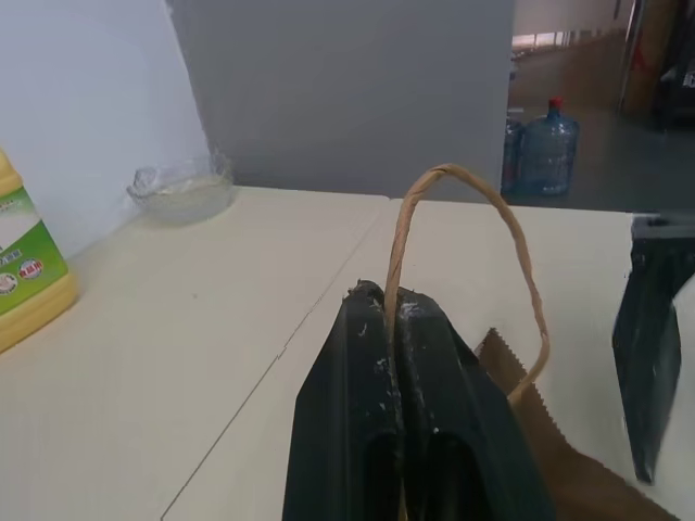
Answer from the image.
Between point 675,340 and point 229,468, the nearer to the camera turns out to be point 675,340.
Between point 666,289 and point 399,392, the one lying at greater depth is point 666,289.
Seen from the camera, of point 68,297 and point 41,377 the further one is point 68,297.
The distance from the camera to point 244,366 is 401 millimeters.
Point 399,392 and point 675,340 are 180 millimeters apart.
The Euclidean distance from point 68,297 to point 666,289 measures 583 millimeters.
